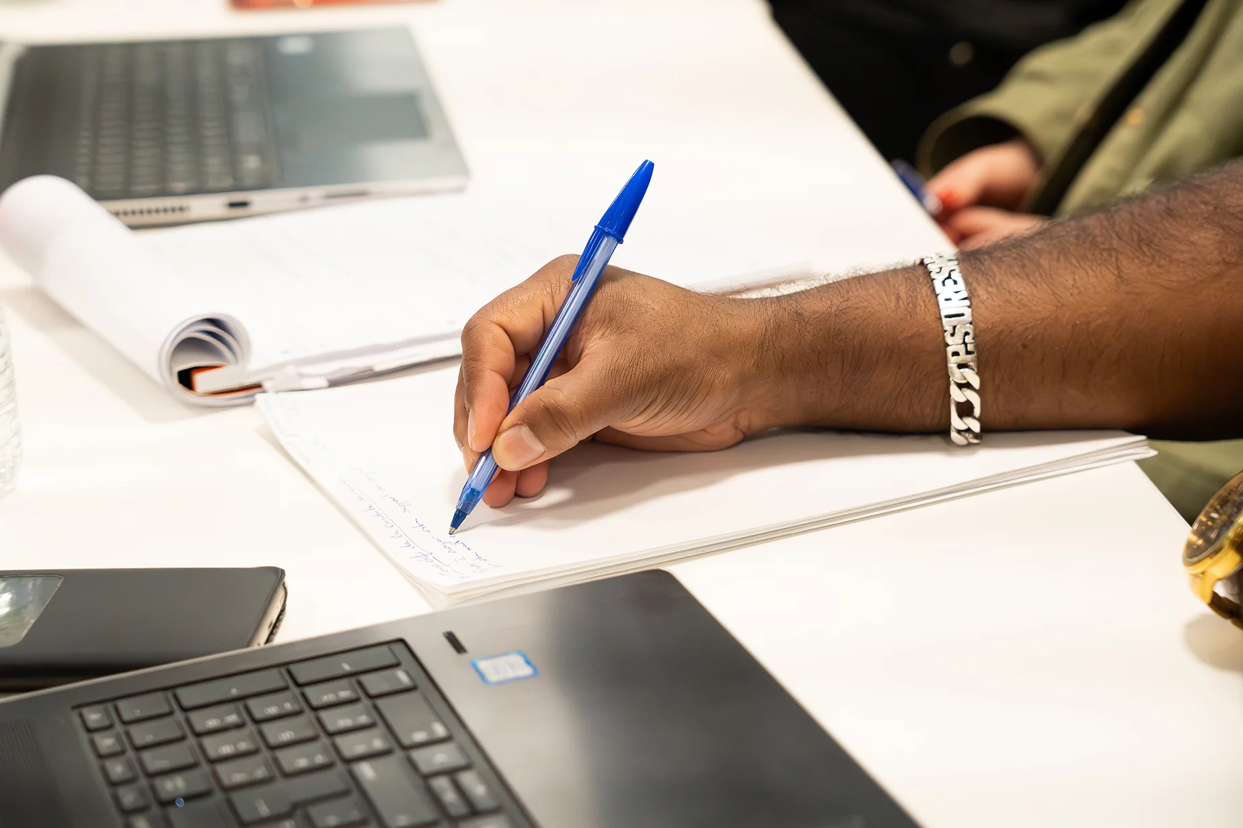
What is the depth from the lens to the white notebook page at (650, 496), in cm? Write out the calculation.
Opposite edges: (385, 552), (1144, 440)
Actual span parallel to the image plane ≈ 29.9 cm
Span in pixels = √((1144 − 385)² + (552 − 440)²) = 767 px
Focal length ≈ 3050 px
Distance from the camera = focal length × actual span ÷ span in pixels = 3050 × 29.9 ÷ 767 = 118.9 cm
